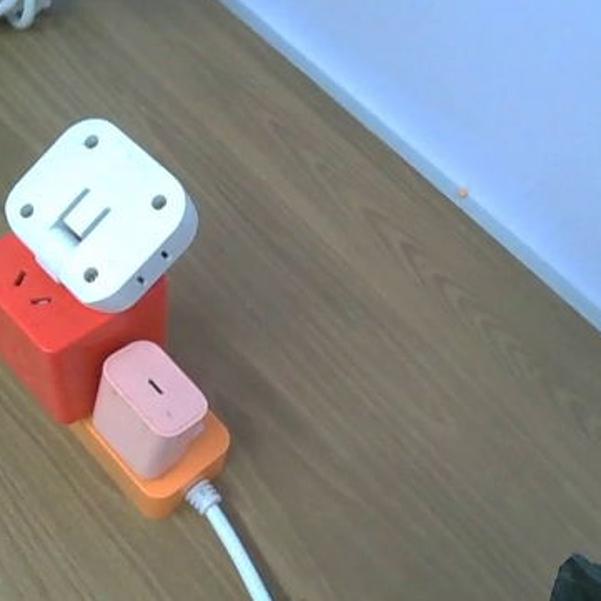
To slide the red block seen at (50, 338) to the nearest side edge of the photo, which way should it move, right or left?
left
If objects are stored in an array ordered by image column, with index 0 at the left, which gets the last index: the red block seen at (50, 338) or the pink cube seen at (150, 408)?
the pink cube
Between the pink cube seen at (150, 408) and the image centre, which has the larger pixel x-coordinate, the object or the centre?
the centre
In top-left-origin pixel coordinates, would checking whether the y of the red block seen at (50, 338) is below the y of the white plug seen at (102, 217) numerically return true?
no
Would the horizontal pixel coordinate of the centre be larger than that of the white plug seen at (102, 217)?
yes
